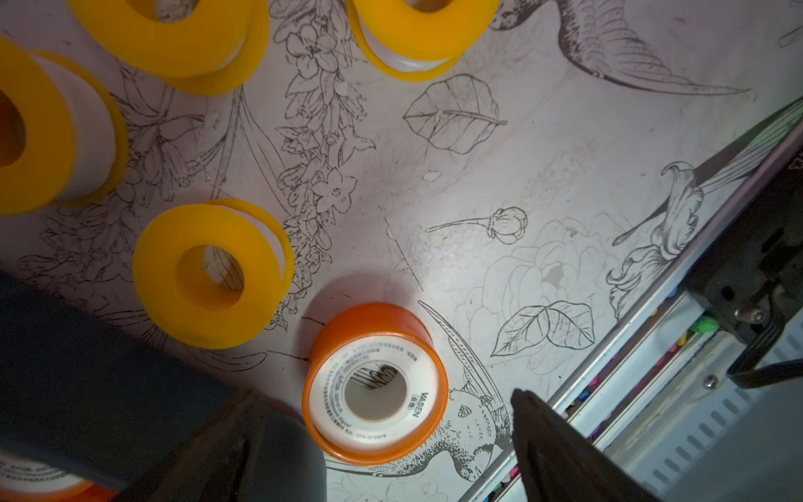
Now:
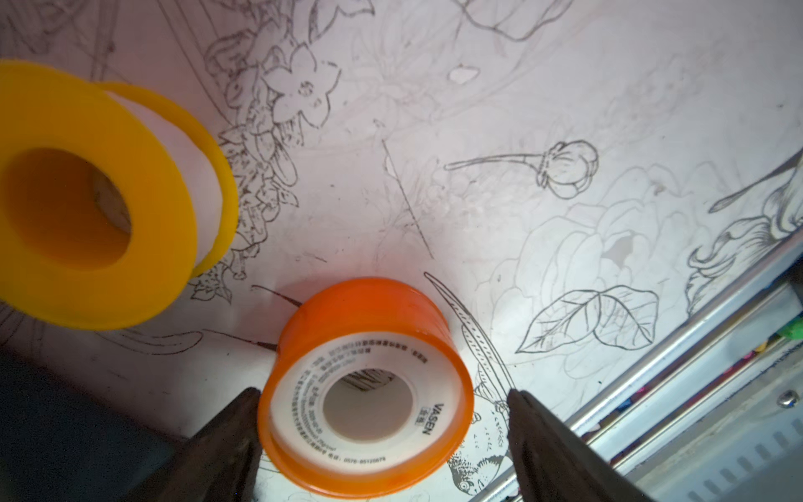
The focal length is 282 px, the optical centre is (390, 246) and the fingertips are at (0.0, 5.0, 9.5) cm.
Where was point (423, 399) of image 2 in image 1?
[414, 388]
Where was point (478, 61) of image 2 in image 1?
[440, 167]
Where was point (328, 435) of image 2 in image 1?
[346, 414]
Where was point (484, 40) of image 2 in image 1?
[442, 155]
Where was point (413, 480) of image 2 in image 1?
[406, 451]
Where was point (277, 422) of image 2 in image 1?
[312, 406]
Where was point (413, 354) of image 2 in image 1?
[407, 354]
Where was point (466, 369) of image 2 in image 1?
[441, 362]
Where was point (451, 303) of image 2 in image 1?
[438, 321]
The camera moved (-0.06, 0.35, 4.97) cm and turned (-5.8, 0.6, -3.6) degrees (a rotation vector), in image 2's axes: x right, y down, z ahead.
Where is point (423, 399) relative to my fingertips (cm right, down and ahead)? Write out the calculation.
Same point in image 1: (414, 388)
Lens distortion: small
With the camera's turn undone = (414, 388) rotated by (5.8, -0.6, 3.6) degrees = (402, 355)
Parallax in y = 355 − 399 = -44 px
Pixels from centre = 355 − 246 = 109 px
Depth = (focal length × move down − pixels from centre × move ahead) / parallax = (282 × 0.35 − 109 × 4.97) / (-44) = (98.7 − 541.73) / (-44) = -443.03 / (-44) = 10.1 cm
Right of the camera ≈ 1.2 cm
Down from the camera ≈ 5.1 cm
From the fingertips = (right, down, depth) − fingertips = (1.2, 5.1, 10.1) − (0.0, 5.0, 9.5) = (1.2, 0.1, 0.6) cm
Between the fingers? yes
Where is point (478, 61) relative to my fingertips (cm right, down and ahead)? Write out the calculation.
Same point in image 1: (440, 167)
Lens distortion: small
With the camera's turn undone = (440, 167) rotated by (5.8, -0.6, 3.6) degrees = (445, 139)
Parallax in y = 139 − 61 = 78 px
Pixels from centre = 139 − 246 = -107 px
Depth = (focal length × move down − pixels from centre × move ahead) / parallax = (282 × 0.35 − (-107) × 4.97) / 78 = (98.7 − (-531.79)) / 78 = 630.49 / 78 = 8.1 cm
Right of the camera ≈ 2.5 cm
Down from the camera ≈ -5.0 cm
From the fingertips = (right, down, depth) − fingertips = (2.5, -5.0, 8.1) − (0.0, 5.0, 9.5) = (2.5, -10.0, -1.4) cm
Between the fingers? no
